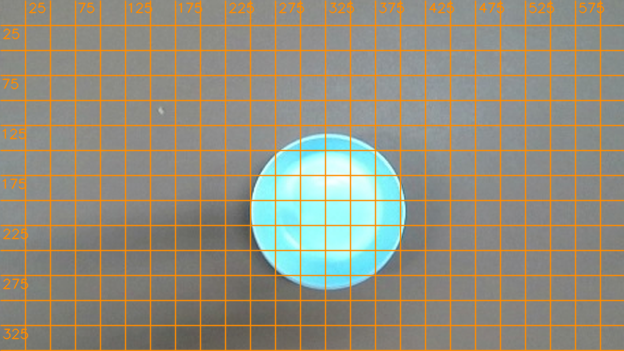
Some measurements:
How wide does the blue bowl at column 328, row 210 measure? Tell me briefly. Probably around 12.5 centimeters.
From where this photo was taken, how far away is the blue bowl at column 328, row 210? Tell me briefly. Roughly 45.2 centimeters.
